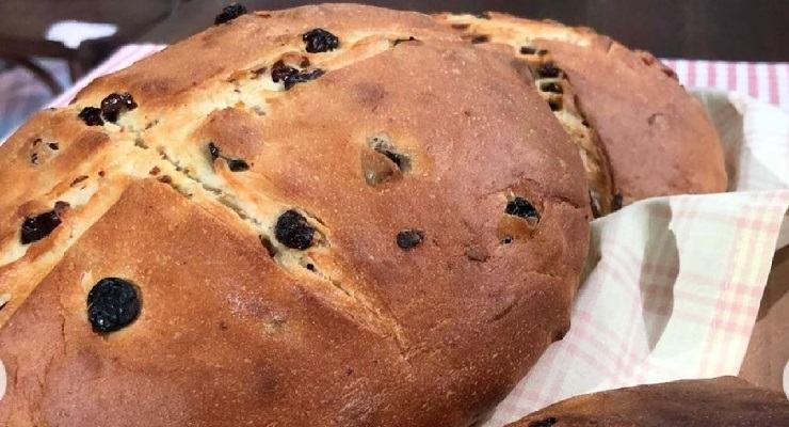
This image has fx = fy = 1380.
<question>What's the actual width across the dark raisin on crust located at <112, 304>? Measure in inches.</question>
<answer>0.4 inches</answer>
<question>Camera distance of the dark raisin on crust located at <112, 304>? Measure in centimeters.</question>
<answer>27.4 centimeters</answer>
